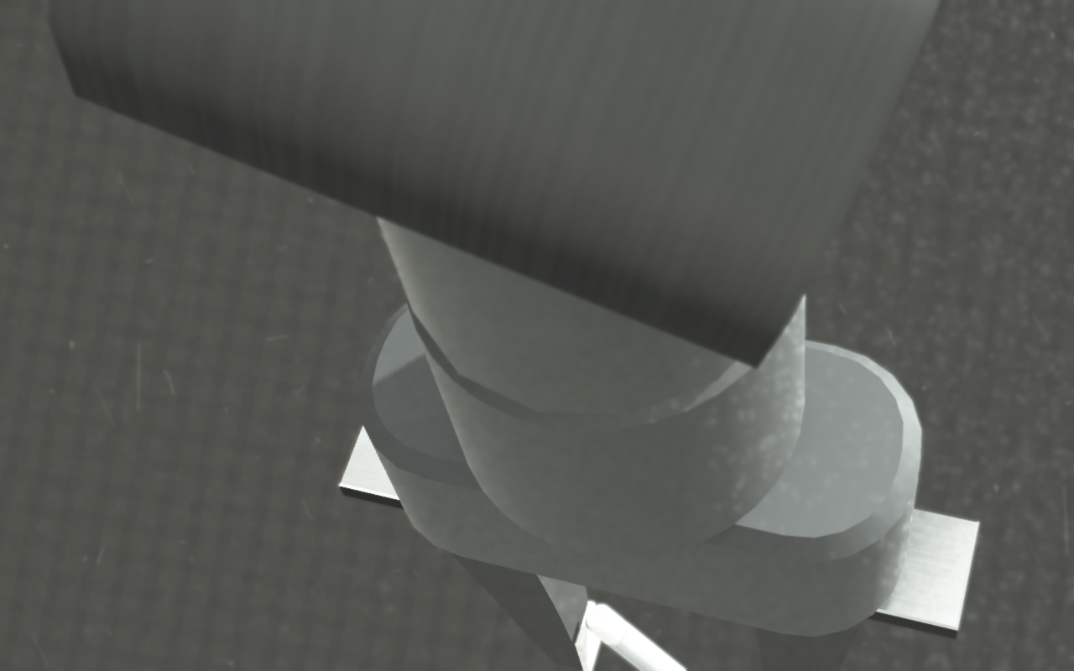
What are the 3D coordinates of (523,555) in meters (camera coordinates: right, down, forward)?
(-0.003, 0.043, 0.336)

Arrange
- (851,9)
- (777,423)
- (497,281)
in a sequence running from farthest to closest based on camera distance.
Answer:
(777,423), (497,281), (851,9)

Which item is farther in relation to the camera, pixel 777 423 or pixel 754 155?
pixel 777 423

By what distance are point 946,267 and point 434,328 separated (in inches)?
42.95

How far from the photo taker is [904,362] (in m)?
1.285

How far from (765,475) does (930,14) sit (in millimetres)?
138

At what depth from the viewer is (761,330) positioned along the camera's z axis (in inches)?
7.43

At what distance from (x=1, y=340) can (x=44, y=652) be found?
0.236 meters

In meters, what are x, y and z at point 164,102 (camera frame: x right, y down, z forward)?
(-0.043, -0.027, 0.195)

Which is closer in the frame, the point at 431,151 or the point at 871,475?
the point at 431,151

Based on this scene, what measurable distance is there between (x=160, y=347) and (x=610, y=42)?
3.786 ft

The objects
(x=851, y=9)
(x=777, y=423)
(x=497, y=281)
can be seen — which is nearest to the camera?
(x=851, y=9)

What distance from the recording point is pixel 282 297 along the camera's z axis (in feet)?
4.231

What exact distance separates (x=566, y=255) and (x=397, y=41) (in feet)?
0.105

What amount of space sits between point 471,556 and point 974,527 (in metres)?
0.101

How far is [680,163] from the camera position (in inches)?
6.84

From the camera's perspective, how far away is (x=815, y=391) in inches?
12.21

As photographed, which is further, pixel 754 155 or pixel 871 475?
pixel 871 475

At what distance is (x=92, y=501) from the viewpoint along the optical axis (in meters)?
1.272

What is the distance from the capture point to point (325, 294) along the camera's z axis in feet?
4.232

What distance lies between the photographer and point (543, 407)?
0.823 ft

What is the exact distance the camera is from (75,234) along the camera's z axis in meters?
1.295

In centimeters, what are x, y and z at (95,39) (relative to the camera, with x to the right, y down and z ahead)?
(-4.8, -3.2, 18.6)
